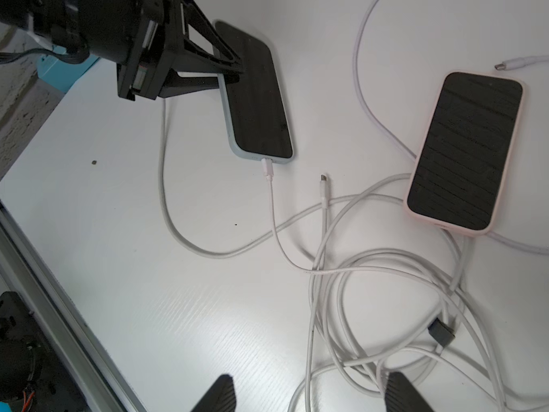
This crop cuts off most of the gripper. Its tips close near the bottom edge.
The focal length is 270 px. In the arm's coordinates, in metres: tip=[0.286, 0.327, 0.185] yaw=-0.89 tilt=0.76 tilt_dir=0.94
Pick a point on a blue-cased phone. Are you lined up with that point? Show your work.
Blue-cased phone: at (260, 105)
Where the gripper would land if lowered straight down: (356, 343)
Error right in the image ~ -0.097 m
Error up in the image ~ 0.234 m
Image right, in the arm's axes = (cos(yaw), sin(yaw)) = (cos(-0.89), sin(-0.89)) = (0.629, -0.777)
Image up, in the arm's axes = (-sin(yaw), cos(yaw)) = (0.777, 0.629)
Move = error right * image right + error up * image up = -0.097 * (0.629, -0.777) + 0.234 * (0.777, 0.629) = (0.121, 0.223) m
New position = tip + move = (0.286, 0.327) + (0.121, 0.223) = (0.407, 0.550) m
Distance to move = sqrt(0.121**2 + 0.223**2) = 0.254 m
Lined up (within 0.02 m)? 0.254 >= 0.02, so no
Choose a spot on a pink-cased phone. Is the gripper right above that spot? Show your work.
Pink-cased phone: at (466, 153)
Where the gripper would land if lowered straight down: (356, 343)
Error right in the image ~ 0.110 m
Error up in the image ~ 0.163 m
Image right, in the arm's axes = (cos(yaw), sin(yaw)) = (cos(-0.89), sin(-0.89)) = (0.629, -0.777)
Image up, in the arm's axes = (-sin(yaw), cos(yaw)) = (0.777, 0.629)
Move = error right * image right + error up * image up = 0.110 * (0.629, -0.777) + 0.163 * (0.777, 0.629) = (0.196, 0.017) m
New position = tip + move = (0.286, 0.327) + (0.196, 0.017) = (0.482, 0.344) m
Distance to move = sqrt(0.196**2 + 0.017**2) = 0.197 m
Lined up (within 0.02 m)? 0.197 >= 0.02, so no
